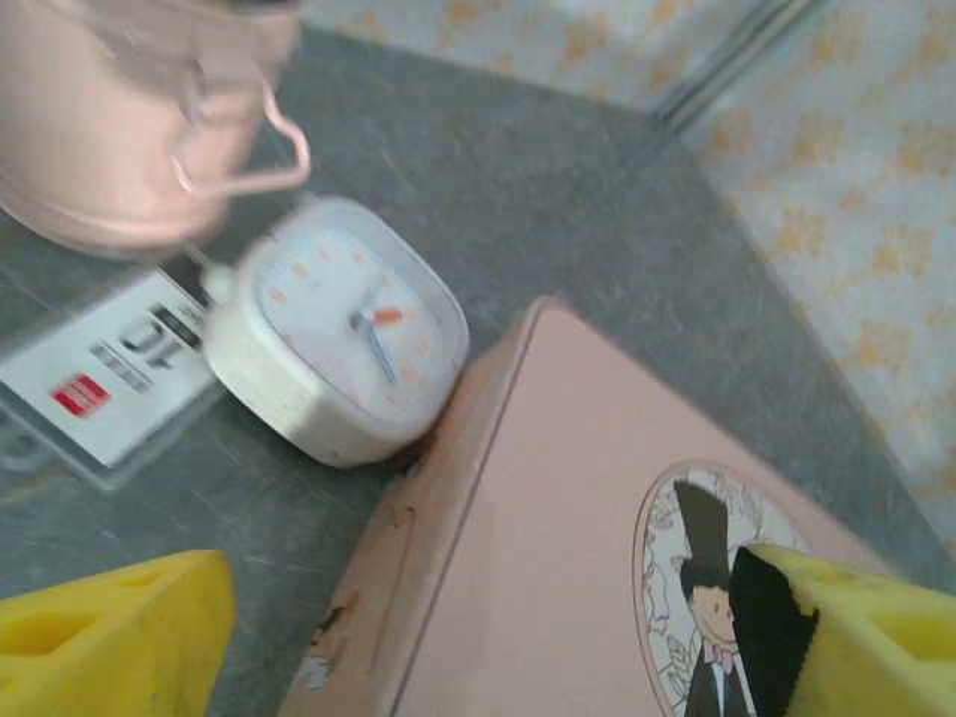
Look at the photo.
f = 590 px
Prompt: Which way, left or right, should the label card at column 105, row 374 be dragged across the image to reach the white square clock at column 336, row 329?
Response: Right.

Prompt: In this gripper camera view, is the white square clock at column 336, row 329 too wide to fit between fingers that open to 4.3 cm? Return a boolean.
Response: True

